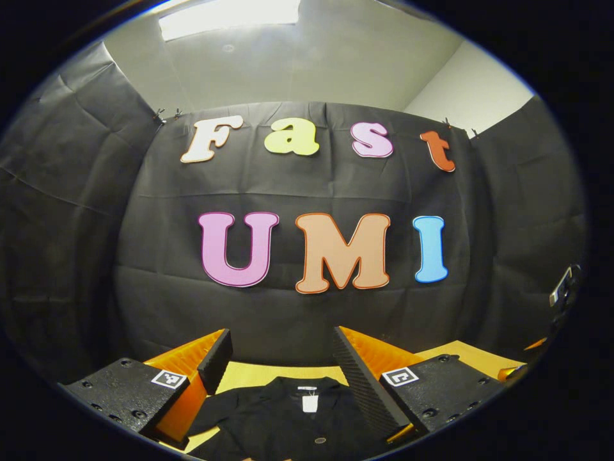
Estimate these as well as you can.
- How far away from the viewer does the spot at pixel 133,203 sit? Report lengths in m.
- The camera is separated from the spot at pixel 133,203 by 0.680 meters.
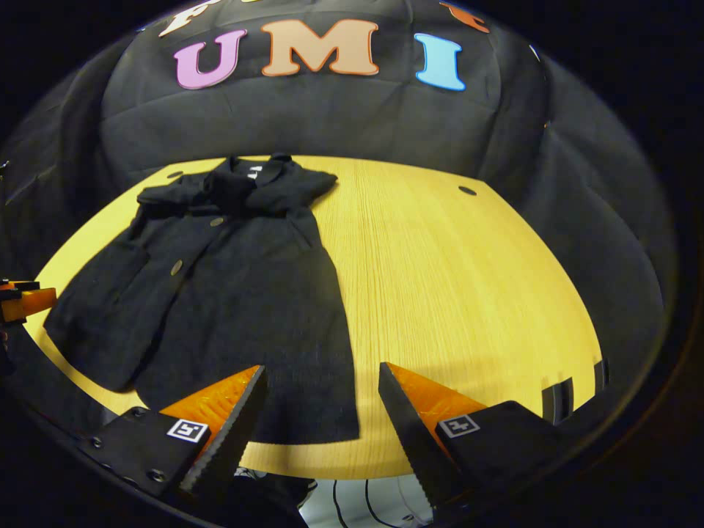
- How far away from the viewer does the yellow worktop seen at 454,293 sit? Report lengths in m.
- The camera is separated from the yellow worktop seen at 454,293 by 0.268 meters.
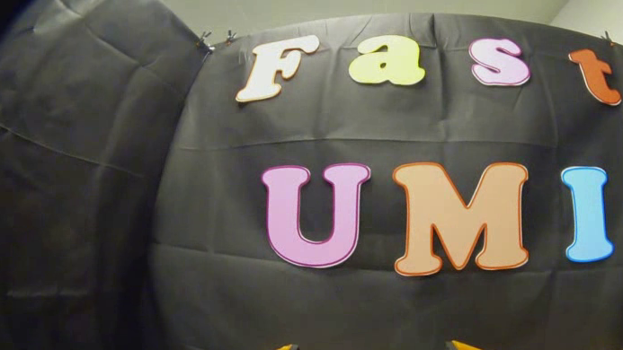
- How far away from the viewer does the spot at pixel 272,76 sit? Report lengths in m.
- The camera is separated from the spot at pixel 272,76 by 0.939 meters.
